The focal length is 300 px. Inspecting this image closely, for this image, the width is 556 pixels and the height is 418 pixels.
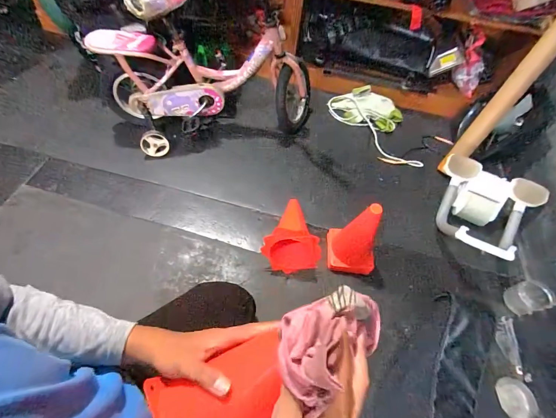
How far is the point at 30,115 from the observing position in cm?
138.0

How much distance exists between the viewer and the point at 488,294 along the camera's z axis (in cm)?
98.3

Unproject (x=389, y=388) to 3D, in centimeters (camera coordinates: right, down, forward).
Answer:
(27.7, 45.1, 76.9)

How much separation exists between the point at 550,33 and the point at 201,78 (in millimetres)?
1108

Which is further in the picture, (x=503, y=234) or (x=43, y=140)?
(x=43, y=140)

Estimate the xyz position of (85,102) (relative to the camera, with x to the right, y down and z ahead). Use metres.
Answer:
(-0.886, -0.487, 1.326)

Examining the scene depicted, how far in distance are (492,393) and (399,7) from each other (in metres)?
1.362

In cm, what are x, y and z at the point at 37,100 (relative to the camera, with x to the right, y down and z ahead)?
(-114.7, -51.3, 135.9)

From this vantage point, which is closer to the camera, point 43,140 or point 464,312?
point 464,312

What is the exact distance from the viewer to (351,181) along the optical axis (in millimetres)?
1183

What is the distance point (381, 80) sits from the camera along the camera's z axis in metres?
1.490

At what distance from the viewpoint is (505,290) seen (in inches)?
38.01

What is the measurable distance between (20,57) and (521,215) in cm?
225.5

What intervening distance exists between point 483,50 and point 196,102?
3.987 ft

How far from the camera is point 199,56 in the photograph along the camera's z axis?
136.6 cm

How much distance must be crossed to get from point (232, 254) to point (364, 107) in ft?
3.281

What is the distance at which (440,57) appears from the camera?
4.451 ft

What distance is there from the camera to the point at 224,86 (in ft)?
3.830

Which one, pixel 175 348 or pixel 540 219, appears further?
pixel 540 219

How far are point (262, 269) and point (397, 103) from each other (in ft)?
3.591

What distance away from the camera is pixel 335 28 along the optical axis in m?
1.403

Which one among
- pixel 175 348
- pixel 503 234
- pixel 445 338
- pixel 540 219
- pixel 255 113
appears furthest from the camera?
pixel 255 113

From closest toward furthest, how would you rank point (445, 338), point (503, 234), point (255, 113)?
1. point (445, 338)
2. point (503, 234)
3. point (255, 113)
